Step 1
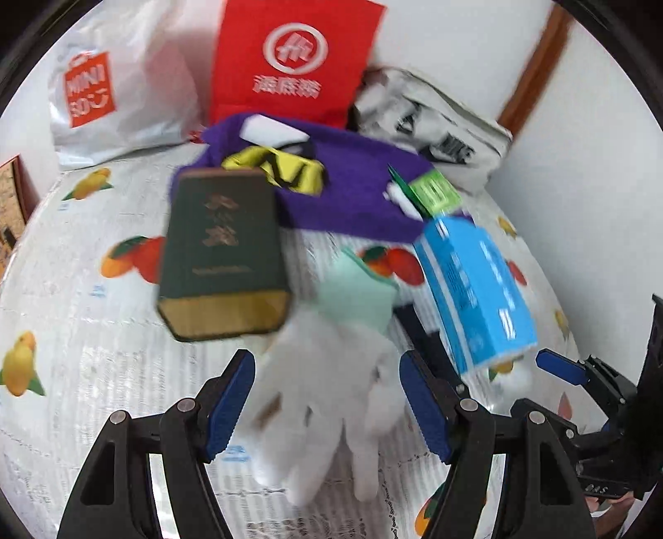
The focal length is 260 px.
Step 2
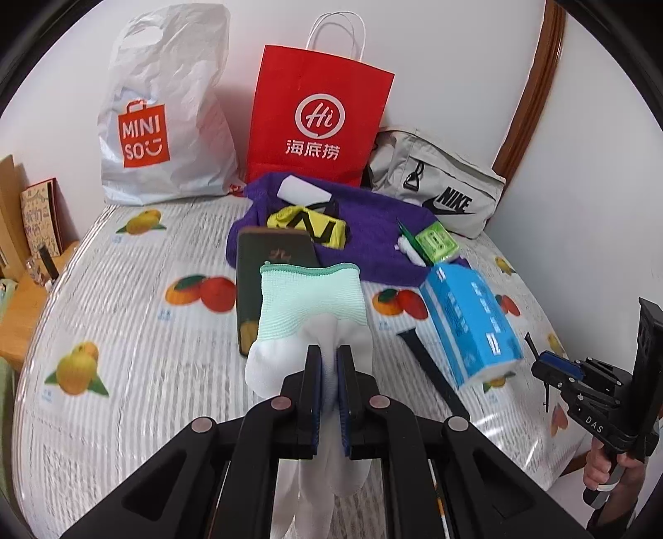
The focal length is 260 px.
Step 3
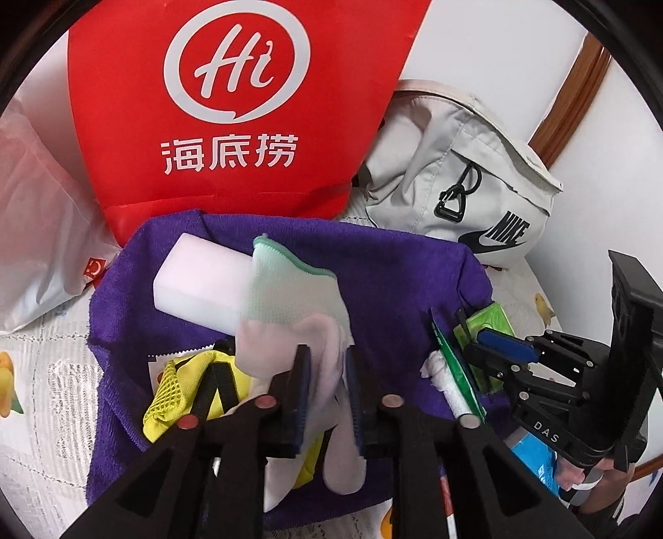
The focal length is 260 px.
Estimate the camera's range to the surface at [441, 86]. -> Around 15.0 cm.
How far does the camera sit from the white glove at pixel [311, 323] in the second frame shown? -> Around 13.2 cm.
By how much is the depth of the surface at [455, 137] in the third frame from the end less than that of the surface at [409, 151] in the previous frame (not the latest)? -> 7.5 cm.
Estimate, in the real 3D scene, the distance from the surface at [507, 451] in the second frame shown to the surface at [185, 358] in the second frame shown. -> Around 37.0 cm.
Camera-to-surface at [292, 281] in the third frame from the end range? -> Around 21.3 cm.
